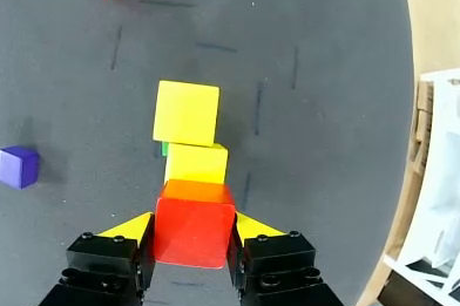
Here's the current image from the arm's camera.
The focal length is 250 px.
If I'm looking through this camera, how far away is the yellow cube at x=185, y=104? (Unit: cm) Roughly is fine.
I'd say 12 centimetres.
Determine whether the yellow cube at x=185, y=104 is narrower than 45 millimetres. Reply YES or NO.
YES.
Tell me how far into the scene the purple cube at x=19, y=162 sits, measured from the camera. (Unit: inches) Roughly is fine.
Roughly 7 inches.
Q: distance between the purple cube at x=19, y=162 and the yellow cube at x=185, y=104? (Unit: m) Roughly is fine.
Just about 0.16 metres.
